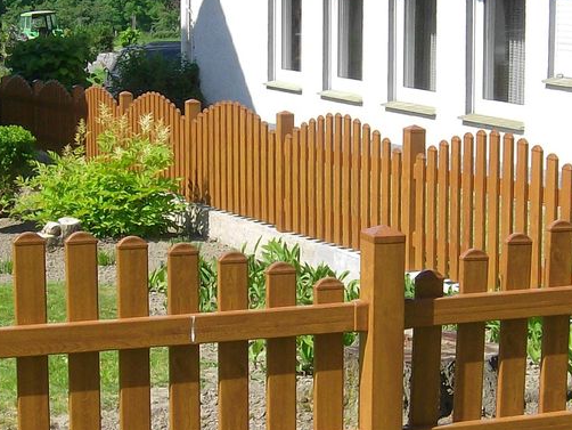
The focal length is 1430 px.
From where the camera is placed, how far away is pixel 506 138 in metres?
9.02

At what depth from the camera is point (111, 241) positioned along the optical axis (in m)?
12.1

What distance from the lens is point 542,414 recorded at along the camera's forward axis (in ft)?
16.6

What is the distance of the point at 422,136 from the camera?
10094 mm

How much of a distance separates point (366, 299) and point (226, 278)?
470mm

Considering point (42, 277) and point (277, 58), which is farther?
point (277, 58)

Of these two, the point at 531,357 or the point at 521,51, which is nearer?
the point at 531,357

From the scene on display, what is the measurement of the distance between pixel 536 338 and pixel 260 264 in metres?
3.45

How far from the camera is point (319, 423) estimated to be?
488 cm

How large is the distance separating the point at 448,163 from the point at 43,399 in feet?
17.6

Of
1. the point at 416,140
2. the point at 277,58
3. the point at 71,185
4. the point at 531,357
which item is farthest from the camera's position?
the point at 277,58

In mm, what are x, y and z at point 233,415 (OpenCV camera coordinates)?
(-177, 669, 4793)

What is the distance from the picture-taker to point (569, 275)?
521 cm

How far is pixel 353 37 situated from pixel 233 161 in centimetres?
526

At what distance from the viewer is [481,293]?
488 cm

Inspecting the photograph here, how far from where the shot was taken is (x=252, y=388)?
7.60m

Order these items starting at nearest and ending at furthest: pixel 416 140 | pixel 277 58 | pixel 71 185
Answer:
1. pixel 416 140
2. pixel 71 185
3. pixel 277 58

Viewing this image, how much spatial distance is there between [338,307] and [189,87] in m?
16.2

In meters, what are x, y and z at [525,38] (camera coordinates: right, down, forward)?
(2.30, -1.70, 13.78)

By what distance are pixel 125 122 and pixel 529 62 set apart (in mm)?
3868

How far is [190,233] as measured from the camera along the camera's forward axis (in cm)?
1280

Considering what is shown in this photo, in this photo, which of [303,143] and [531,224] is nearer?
[531,224]

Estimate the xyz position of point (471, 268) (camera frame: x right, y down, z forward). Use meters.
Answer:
(0.63, 0.18, 4.91)
